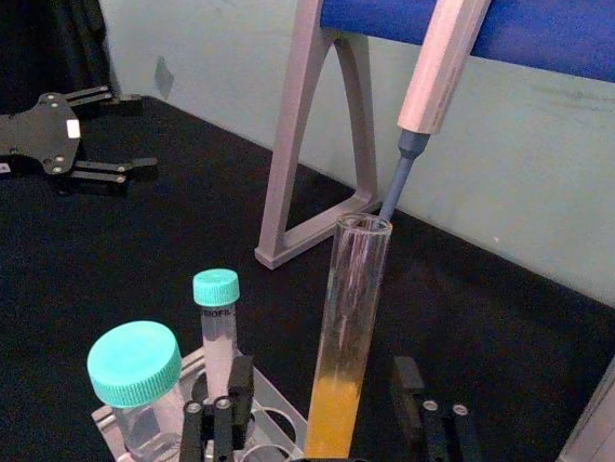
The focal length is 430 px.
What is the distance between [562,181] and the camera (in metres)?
0.351

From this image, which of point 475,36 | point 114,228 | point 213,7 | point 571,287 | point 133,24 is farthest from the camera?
point 133,24

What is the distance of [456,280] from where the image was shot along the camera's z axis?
38.6cm

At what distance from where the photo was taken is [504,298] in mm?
367

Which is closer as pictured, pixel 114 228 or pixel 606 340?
pixel 606 340

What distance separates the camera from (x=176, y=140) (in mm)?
639

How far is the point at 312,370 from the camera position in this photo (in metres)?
0.305

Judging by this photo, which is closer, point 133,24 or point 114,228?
point 114,228

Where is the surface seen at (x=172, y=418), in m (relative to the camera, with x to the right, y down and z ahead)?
(-0.057, 0.079, 0.176)

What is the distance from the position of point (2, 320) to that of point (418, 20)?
1.241 ft

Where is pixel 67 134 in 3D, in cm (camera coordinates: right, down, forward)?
(-17.9, -7.2, 31.6)

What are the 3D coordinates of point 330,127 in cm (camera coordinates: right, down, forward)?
(2.8, -12.6, 51.8)

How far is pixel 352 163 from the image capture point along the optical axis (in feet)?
1.696

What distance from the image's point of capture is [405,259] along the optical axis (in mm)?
410

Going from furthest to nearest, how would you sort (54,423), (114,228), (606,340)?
(114,228) > (606,340) > (54,423)

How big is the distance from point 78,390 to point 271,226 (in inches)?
7.63

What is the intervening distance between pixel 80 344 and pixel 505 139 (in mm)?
385

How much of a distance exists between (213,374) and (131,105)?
0.255 metres

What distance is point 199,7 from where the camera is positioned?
603 millimetres

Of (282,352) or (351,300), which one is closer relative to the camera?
(351,300)

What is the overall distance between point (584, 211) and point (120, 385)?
362 mm

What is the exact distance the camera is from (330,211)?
45.5 centimetres

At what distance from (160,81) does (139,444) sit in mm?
722
